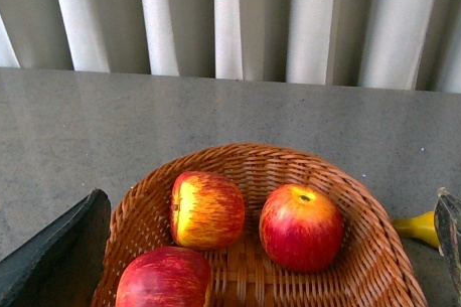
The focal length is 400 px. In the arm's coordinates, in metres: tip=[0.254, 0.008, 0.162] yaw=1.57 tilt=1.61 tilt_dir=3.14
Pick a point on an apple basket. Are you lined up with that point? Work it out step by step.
Apple basket: pixel (263, 300)
Spot straight below the gripper: below the image
Gap right in the image ≈ 0.022 m
Gap up in the image ≈ 0.139 m
Image right, in the arm's axes = (cos(yaw), sin(yaw)) = (cos(1.57), sin(1.57)) = (0.001, 1.000)
Image up, in the arm's axes = (-sin(yaw), cos(yaw)) = (-1.000, 0.001)
Move = gap right · image right + gap up · image up = 0.022 · (0.001, 1.000) + 0.139 · (-1.000, 0.001) = (-0.139, 0.022) m
New position = tip + move = (0.254, 0.008) + (-0.139, 0.022) = (0.115, 0.030) m
Length of the move = √((-0.139)² + 0.022²) = 0.141 m
Lined up (within 0.02 m)? 0.141 ≥ 0.02, so no
